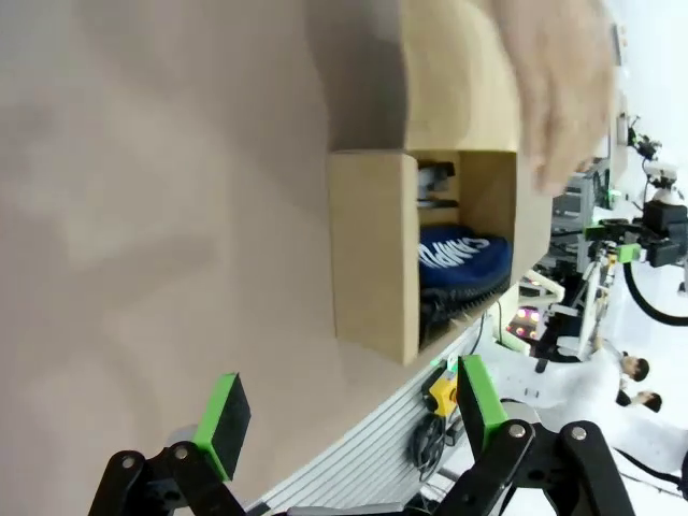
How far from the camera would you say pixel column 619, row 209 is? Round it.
2.38 m from the camera.
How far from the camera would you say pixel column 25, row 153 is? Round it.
0.17 m from the camera.
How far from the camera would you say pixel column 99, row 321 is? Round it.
0.22 m from the camera.
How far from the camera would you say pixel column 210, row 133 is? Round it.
0.26 m from the camera.
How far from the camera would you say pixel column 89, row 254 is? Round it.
0.21 m from the camera.
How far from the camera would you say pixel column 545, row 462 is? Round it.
0.09 m from the camera.
